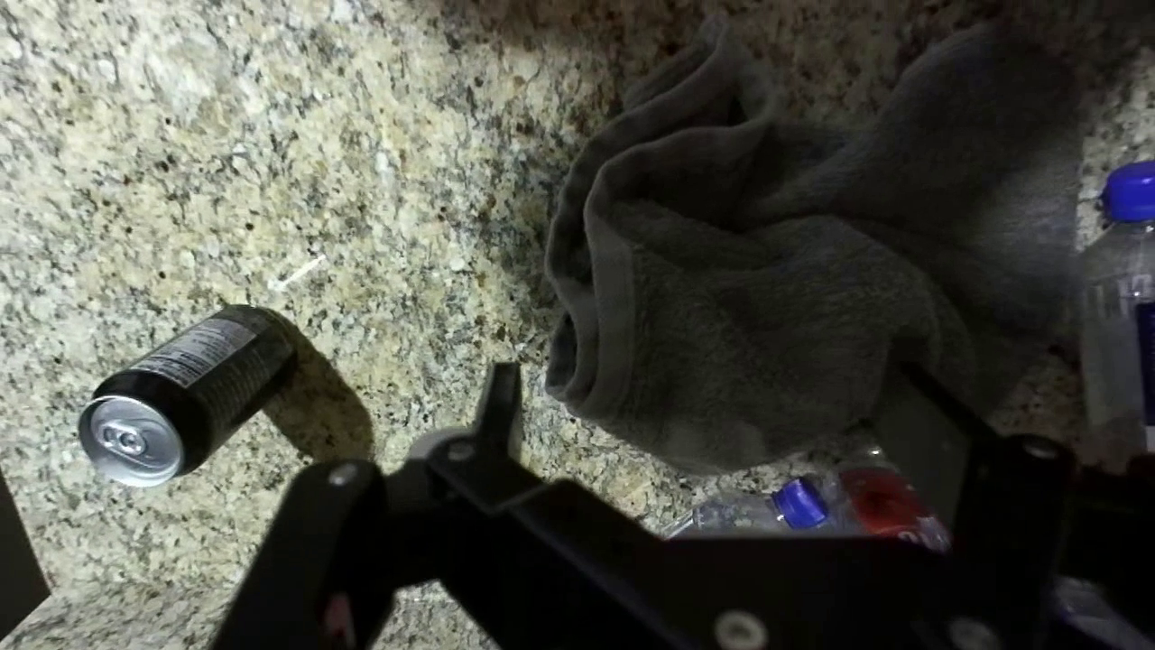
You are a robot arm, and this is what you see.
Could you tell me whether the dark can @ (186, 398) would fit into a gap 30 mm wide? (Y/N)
N.
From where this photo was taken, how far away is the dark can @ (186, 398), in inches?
13 in.
